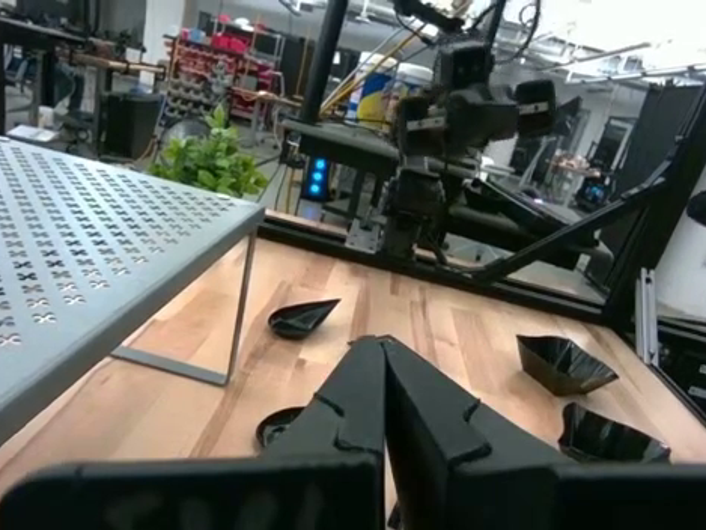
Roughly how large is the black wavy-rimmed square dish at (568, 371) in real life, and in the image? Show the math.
Actual size: about 9.8 cm
Edges: (517, 336), (594, 389)
Size in pixels = sqrt((594 - 517)^2 + (389 - 336)^2) = 93 px
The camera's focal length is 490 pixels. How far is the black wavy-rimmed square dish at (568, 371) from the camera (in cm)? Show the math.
Depth = focal length * actual size / size in pixels = 490 * 9.8 / 93 = 51.6 cm
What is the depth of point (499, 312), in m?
0.696
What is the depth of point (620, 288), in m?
0.727
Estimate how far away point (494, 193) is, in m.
1.112
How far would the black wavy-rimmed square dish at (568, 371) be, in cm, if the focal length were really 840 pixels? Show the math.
Depth = focal length * actual size / size in pixels = 840 * 9.8 / 93 = 88.5 cm
